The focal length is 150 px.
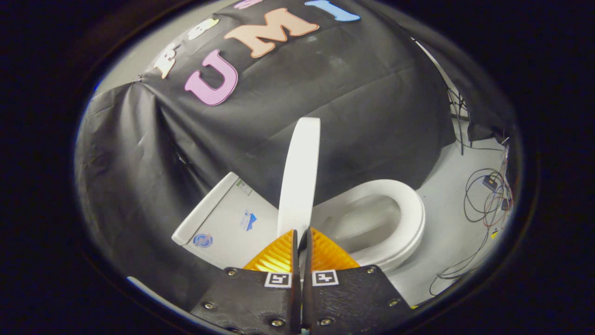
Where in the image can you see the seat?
(409, 218)

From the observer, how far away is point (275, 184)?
825 mm

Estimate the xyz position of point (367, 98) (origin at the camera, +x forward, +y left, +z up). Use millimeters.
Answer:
(508, -269, 351)

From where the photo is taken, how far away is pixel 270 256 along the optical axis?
0.306 ft

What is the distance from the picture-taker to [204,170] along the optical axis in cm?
69.6

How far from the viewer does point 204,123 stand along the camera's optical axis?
0.655 m

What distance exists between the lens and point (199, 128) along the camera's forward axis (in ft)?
2.182

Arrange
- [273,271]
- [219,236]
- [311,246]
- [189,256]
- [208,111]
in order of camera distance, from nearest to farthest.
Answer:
1. [273,271]
2. [311,246]
3. [219,236]
4. [189,256]
5. [208,111]

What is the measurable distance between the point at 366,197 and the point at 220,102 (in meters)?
0.788

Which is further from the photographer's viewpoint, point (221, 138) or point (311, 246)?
point (221, 138)

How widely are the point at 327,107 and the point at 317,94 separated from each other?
7.9 centimetres

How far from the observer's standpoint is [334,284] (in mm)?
58

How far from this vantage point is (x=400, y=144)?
0.589 meters

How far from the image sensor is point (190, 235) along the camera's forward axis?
0.823ft

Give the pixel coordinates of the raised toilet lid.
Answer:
(300, 177)

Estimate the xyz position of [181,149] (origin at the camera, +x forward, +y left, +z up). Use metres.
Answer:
(0.644, 0.665, 0.156)

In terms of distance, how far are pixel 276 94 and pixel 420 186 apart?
94.0 centimetres

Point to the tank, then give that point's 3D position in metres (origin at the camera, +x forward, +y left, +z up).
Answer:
(222, 218), at (0.363, 0.216, -0.142)

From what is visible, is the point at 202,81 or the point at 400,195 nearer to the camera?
the point at 400,195

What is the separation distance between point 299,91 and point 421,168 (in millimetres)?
745
